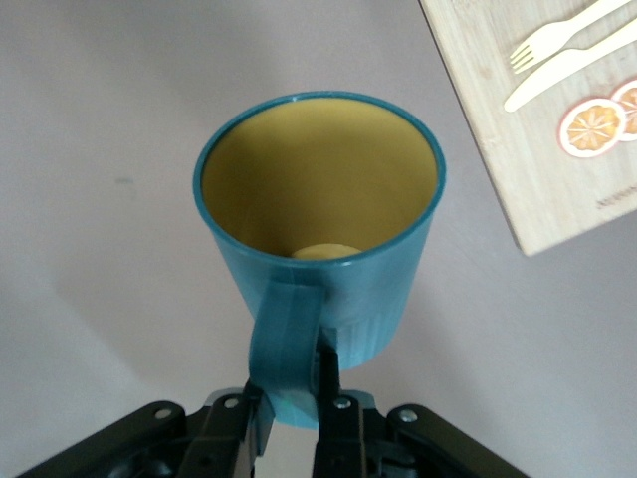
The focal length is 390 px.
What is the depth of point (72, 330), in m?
0.513
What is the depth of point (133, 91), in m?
0.394
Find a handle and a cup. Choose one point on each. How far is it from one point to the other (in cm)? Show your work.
Handle: pixel (286, 324), depth ≈ 11.3 cm
Cup: pixel (319, 184), depth ≈ 18.0 cm
Offset across the image ≈ 5.2 cm
Depth offset = 18.0 - 11.3 = 6.7 cm
Straight-line distance = √(offset across the image² + depth offset²) = √(5.2² + 6.7²) = 8.5 cm
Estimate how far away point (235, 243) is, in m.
0.115
